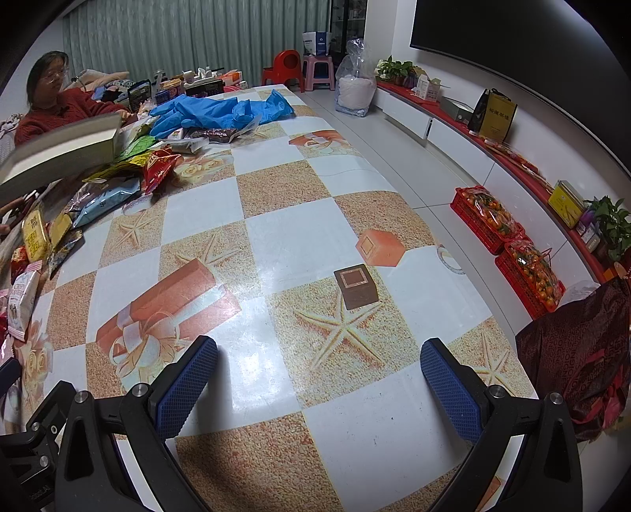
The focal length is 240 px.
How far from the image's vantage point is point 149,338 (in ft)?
0.38

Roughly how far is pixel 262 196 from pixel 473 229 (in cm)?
113.0

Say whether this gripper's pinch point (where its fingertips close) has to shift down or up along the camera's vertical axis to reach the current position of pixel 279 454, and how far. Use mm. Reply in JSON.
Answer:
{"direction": "down", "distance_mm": 51}

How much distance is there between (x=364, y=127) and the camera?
64.75 inches

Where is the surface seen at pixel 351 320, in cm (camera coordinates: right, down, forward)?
(1.9, 2.9, 13.1)

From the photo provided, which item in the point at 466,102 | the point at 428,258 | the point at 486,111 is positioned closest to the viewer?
the point at 428,258

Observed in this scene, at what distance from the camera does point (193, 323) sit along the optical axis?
0.13 m

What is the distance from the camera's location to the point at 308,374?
11.3cm

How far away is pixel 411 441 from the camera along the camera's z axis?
3.55 inches

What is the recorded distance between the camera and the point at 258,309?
0.437ft

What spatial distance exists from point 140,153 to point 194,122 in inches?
3.41

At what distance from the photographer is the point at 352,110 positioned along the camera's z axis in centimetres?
175.4

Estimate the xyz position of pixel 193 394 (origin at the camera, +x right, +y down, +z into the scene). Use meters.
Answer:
(-0.052, 0.054, 0.082)

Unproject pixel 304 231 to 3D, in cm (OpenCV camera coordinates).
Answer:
(-1.0, -2.5, 17.0)

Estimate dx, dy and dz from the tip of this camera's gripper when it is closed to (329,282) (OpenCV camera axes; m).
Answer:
(0.006, -0.027, 0.016)

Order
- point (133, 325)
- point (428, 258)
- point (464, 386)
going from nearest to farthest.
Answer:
point (464, 386)
point (133, 325)
point (428, 258)

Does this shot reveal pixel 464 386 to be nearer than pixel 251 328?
Yes

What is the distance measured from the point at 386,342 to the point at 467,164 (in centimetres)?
150.7

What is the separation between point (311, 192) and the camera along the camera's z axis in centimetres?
19.8

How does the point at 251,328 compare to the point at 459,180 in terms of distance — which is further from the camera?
the point at 459,180

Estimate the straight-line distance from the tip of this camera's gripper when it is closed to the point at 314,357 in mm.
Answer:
15

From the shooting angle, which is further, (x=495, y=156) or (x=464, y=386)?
(x=495, y=156)

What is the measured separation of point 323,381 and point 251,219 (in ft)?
0.41

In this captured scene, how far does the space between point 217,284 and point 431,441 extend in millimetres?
152

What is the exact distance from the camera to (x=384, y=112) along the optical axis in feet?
5.65

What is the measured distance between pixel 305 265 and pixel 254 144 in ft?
0.61

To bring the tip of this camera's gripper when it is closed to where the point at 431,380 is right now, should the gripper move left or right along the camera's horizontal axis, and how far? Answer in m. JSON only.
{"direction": "right", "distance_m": 0.054}
